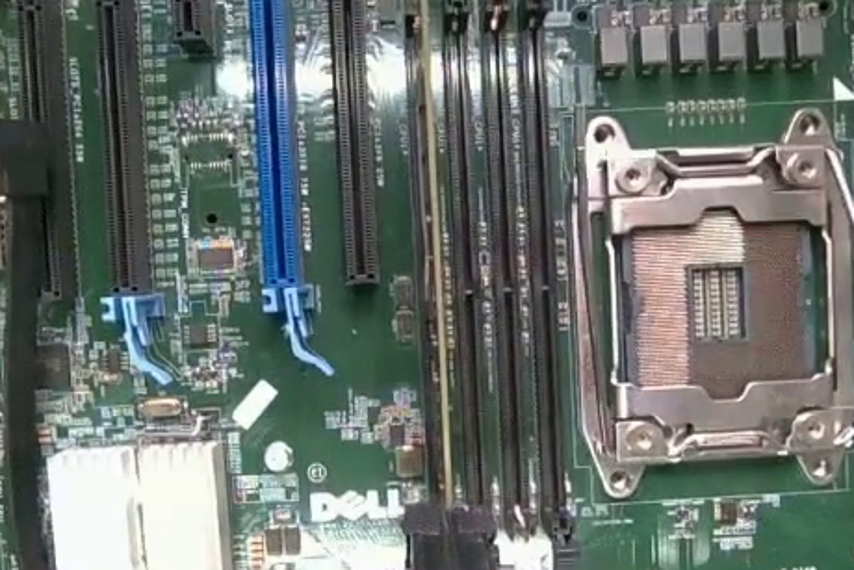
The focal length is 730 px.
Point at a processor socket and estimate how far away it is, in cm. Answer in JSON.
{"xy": [717, 264], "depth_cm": 19.7}
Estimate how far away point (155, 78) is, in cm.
19.8
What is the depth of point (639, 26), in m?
0.19
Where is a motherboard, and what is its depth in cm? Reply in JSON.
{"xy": [535, 186], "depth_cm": 19.7}
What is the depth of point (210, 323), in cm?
19.9
